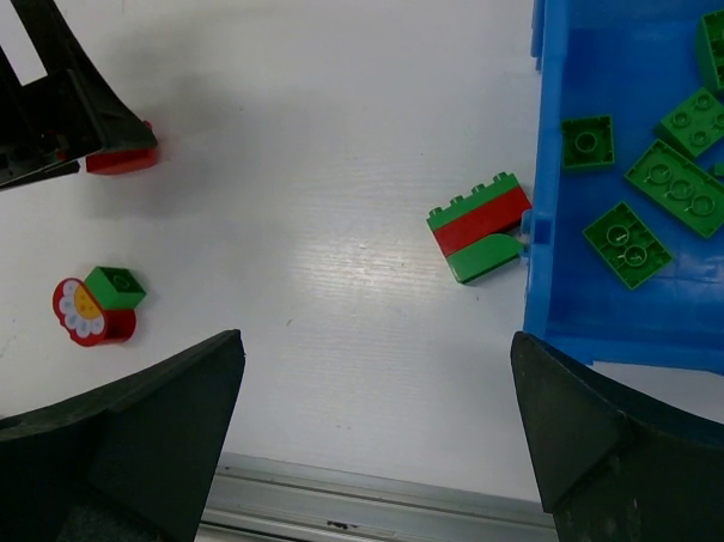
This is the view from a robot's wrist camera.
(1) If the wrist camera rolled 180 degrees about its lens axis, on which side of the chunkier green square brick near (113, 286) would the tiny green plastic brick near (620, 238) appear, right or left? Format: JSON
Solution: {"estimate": "left"}
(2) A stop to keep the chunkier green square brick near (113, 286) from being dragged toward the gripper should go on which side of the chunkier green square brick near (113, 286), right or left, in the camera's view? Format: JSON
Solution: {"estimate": "right"}
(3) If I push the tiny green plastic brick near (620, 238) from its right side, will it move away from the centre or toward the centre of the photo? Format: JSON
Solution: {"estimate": "toward the centre"}
